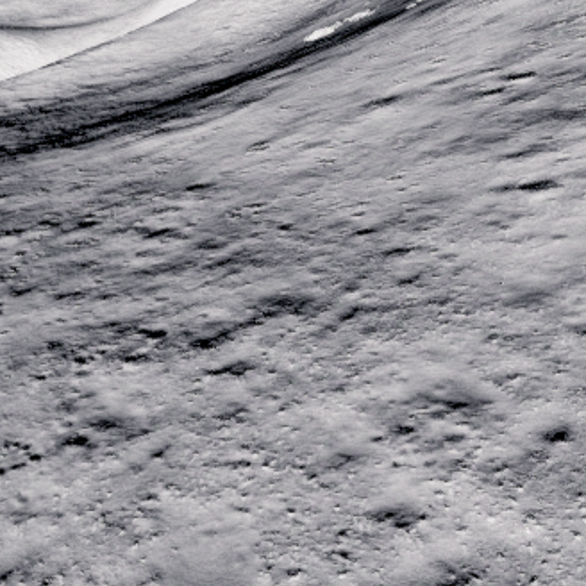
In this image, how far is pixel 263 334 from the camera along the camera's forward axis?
11.0m

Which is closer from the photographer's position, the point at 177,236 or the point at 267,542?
the point at 267,542

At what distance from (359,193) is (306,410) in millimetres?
6838

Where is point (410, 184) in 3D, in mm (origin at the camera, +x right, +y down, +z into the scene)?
(2782, -2636, 13834)

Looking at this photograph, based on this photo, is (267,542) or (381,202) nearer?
(267,542)

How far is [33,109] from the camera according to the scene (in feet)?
148

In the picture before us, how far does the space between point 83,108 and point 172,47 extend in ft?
53.8

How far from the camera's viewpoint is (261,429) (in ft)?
29.9

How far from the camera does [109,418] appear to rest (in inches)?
401

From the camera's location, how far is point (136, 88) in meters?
44.7

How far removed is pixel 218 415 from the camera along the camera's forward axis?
378 inches

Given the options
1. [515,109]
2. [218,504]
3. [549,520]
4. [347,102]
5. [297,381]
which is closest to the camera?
[549,520]

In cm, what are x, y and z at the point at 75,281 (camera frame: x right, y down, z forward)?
(-582, -34, 1497)

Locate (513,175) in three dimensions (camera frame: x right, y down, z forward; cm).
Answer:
(481, -260, 1273)

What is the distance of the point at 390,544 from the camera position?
7.16 m

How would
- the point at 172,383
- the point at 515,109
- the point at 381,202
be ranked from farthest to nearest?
the point at 515,109 → the point at 381,202 → the point at 172,383

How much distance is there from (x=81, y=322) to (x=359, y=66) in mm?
15325

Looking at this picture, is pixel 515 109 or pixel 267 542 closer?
pixel 267 542

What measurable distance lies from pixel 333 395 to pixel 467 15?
19066 mm

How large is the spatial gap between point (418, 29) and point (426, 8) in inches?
154

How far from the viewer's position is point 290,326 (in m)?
11.0

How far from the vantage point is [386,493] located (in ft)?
25.3

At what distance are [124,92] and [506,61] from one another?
3498 centimetres
